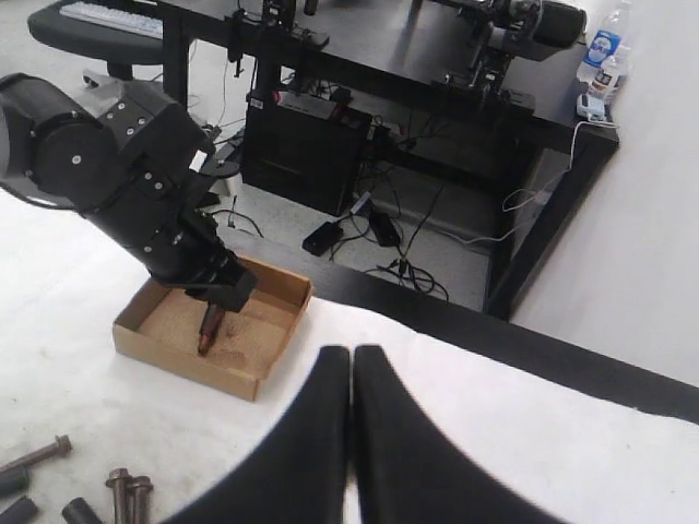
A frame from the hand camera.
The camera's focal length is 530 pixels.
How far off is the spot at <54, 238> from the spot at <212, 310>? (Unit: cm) Around 22.4 cm.
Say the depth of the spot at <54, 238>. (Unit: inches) Around 25.5 in.
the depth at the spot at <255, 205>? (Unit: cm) Around 197.3 cm.
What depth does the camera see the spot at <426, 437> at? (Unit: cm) Around 8.1 cm.
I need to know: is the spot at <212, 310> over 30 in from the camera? No.
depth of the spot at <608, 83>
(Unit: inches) Around 54.0 in.
